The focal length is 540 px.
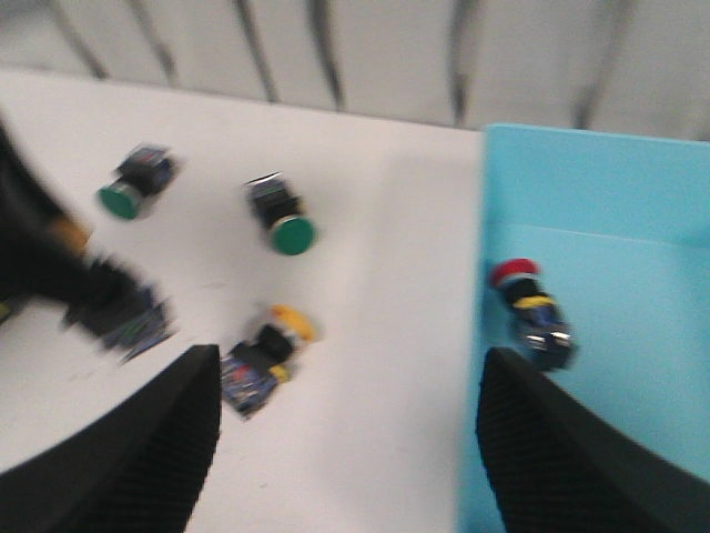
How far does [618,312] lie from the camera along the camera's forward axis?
0.420 metres

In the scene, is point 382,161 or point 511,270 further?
point 382,161

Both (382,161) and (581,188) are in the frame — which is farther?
(382,161)

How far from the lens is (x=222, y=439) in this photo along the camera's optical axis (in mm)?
377

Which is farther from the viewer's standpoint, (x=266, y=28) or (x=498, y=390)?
(x=266, y=28)

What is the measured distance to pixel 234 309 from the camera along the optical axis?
445mm

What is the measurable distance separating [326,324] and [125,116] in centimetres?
36.1

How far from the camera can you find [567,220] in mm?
464

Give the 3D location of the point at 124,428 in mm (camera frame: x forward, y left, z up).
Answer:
(79, 32, -25)

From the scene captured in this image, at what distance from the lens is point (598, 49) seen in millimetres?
475

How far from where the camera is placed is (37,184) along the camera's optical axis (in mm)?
226

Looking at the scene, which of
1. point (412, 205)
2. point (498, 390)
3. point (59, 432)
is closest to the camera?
point (498, 390)

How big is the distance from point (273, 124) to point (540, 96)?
27.5cm

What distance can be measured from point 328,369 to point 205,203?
0.216 meters

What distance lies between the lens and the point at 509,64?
1.619 feet

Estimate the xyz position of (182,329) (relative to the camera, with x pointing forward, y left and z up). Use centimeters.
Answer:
(43.3, 13.4, -6.0)

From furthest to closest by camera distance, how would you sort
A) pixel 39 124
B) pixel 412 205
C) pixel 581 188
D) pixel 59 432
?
pixel 39 124, pixel 412 205, pixel 581 188, pixel 59 432

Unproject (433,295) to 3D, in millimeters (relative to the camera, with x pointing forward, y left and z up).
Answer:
(447, -67, -35)

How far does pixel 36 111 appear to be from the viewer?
0.619m

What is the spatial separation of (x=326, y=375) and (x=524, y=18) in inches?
12.95

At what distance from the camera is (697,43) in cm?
43.1

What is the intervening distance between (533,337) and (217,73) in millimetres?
440
